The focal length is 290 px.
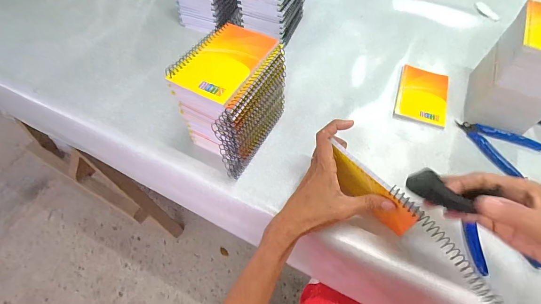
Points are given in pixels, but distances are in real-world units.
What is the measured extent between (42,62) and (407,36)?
0.681m

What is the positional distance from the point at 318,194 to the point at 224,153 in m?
0.121

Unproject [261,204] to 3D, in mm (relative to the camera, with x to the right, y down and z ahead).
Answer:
(-12, 70, 387)

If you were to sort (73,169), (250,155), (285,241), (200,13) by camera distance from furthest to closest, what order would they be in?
(73,169), (200,13), (250,155), (285,241)

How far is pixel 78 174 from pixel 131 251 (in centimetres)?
33.3

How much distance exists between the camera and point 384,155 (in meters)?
0.437

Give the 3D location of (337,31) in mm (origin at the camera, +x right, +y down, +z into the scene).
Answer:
(137, -247, 589)

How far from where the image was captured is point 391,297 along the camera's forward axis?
15.39 inches

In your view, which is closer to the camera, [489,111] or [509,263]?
[509,263]

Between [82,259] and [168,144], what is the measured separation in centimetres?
89.0

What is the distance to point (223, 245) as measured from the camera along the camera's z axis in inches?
43.51

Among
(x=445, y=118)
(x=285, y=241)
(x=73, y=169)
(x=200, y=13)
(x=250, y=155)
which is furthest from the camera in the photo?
(x=73, y=169)

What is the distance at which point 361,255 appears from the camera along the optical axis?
0.356m

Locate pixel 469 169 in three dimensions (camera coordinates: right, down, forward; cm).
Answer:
(29.1, 2.5, 42.1)

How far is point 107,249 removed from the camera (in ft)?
3.438

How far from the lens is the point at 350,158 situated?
1.109 feet

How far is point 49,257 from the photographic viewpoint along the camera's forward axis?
39.77 inches

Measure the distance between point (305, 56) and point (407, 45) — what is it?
0.208m

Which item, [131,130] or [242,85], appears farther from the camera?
[131,130]

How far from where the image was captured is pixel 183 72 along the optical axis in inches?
13.08

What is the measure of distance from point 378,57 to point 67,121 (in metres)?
0.560

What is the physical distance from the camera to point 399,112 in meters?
0.481

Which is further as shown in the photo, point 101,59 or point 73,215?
point 73,215
